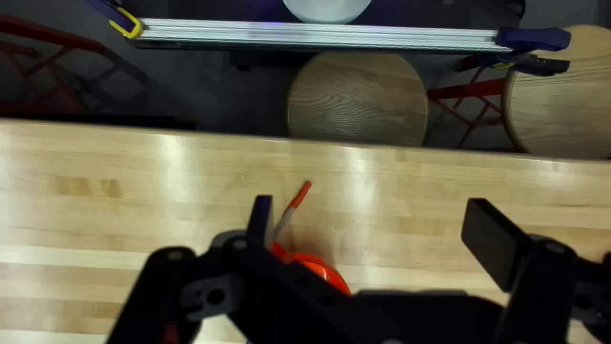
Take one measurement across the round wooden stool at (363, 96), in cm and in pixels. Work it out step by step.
Actual size ≈ 31.5 cm
Endpoints: (290, 91), (426, 102)
Apparent size = √((426 − 290)² + (102 − 91)²) = 136 px
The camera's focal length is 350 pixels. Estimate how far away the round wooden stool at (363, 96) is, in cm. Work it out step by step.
Depth = focal length × actual size ÷ apparent size = 350 × 31.5 ÷ 136 = 81.1 cm
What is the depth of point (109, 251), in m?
0.521
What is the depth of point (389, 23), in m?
0.503
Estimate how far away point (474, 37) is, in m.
0.497
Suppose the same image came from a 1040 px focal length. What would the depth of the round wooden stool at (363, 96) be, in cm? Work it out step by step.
Depth = focal length × actual size ÷ apparent size = 1040 × 31.5 ÷ 136 = 240.9 cm
